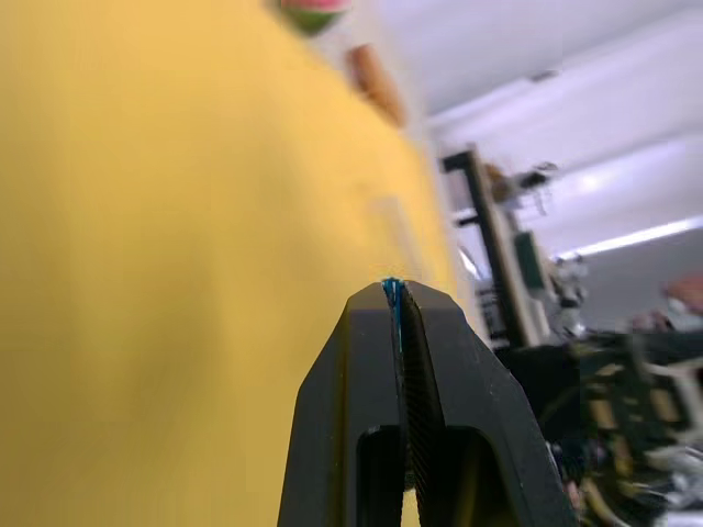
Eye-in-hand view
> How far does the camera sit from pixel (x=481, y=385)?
6.3 cm
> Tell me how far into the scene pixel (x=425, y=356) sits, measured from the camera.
6.8 cm
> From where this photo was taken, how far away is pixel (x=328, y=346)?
7.4 cm
